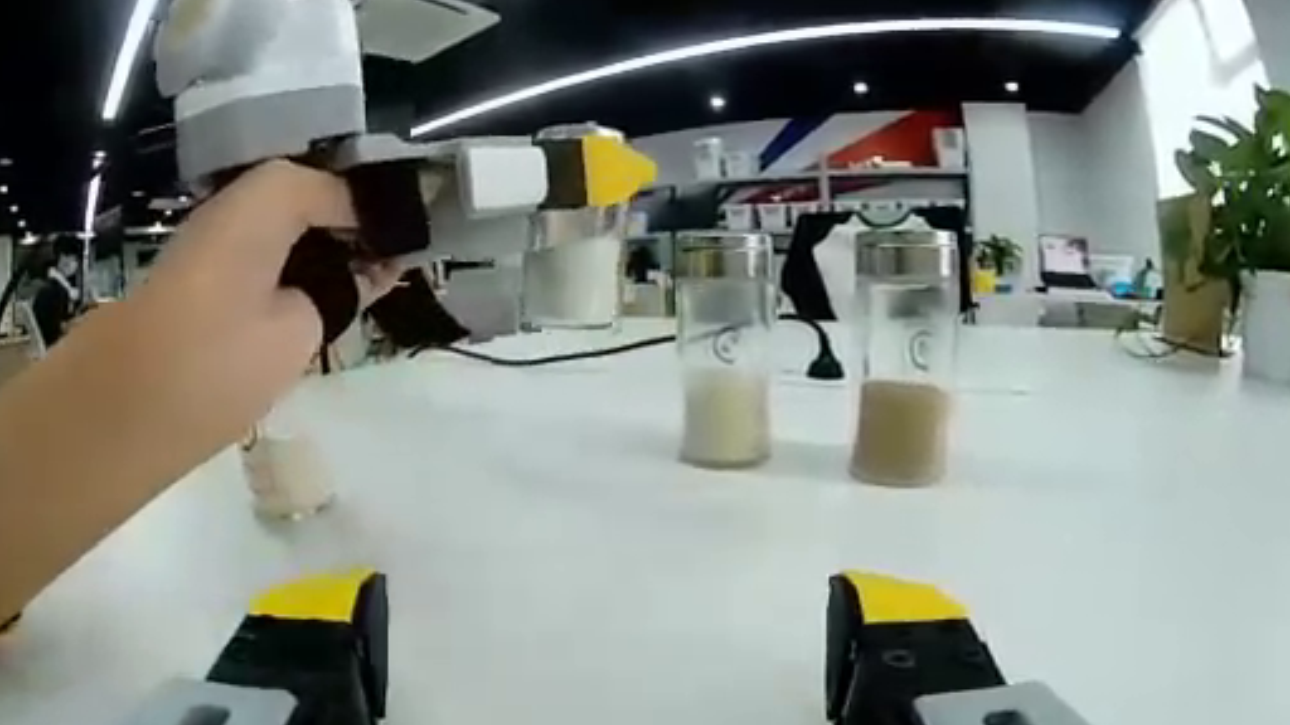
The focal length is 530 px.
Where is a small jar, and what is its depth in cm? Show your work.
Location: (721, 268)
Opposite edges: (679, 349), (769, 349)
Span in pixels = 769 − 679 = 90 px
Actual span ≈ 4.7 cm
Depth = focal length × actual span / span in pixels = 530 × 4.7 / 90 = 27.7 cm
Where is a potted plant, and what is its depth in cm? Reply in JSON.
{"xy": [996, 252], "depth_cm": 236.6}
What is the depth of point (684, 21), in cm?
358.9
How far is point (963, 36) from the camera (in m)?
3.19
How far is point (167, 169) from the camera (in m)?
4.12
